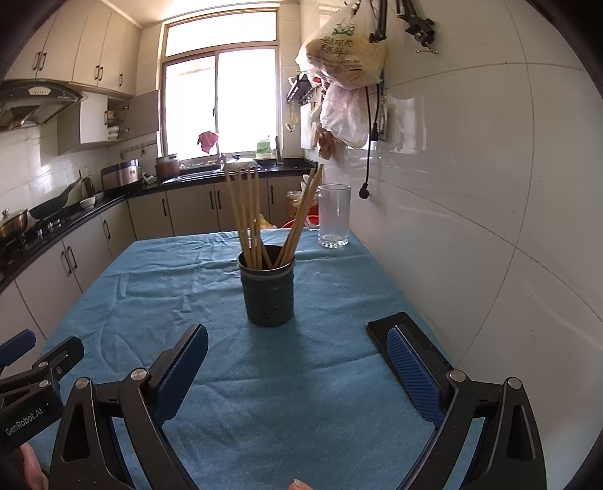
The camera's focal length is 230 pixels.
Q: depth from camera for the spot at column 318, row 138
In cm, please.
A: 103.3 centimeters
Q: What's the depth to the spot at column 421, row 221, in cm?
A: 49.2 centimeters
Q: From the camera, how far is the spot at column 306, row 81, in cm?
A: 114.5 centimeters
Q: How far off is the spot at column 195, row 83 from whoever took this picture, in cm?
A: 153.2 centimeters
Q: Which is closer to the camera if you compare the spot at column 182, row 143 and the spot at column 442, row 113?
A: the spot at column 442, row 113
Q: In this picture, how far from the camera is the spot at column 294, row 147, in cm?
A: 183.8 centimeters
